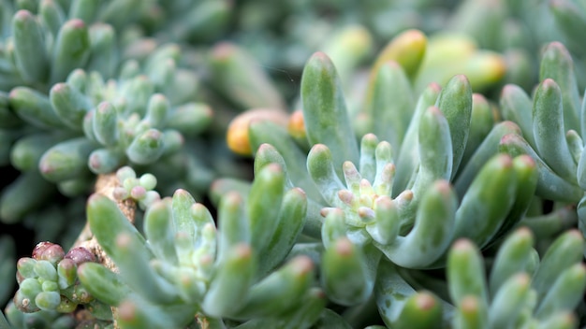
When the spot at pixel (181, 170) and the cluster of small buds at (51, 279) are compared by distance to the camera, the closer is the cluster of small buds at (51, 279).
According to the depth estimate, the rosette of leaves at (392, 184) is 18.8 centimeters from the camera.
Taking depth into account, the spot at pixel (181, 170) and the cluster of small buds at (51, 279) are 5.2 centimeters apart.
